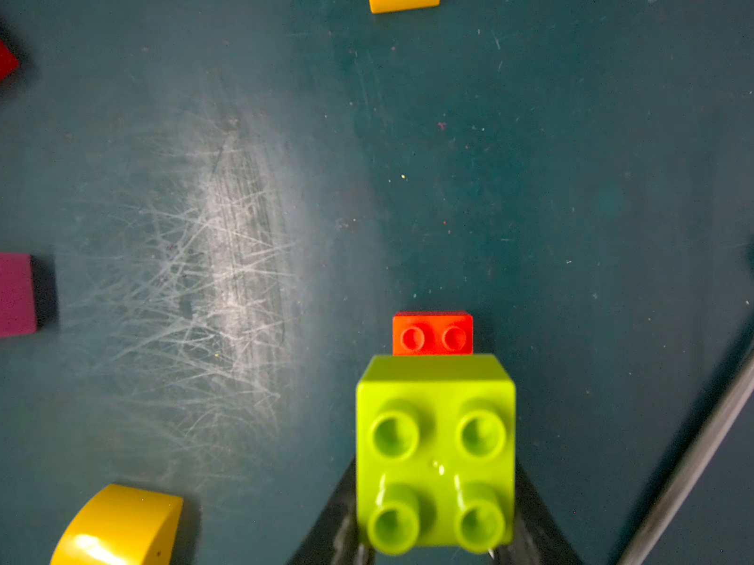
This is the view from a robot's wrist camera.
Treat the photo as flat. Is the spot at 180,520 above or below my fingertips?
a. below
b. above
a.
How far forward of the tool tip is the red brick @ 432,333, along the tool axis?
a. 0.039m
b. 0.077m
a.
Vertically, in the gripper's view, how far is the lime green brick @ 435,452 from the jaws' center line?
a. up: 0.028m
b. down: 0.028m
a.
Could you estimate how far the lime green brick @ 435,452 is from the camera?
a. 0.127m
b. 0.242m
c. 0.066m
c.
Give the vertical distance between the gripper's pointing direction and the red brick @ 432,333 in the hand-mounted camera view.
up: 0.014m
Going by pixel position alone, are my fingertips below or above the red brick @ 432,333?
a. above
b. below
b.
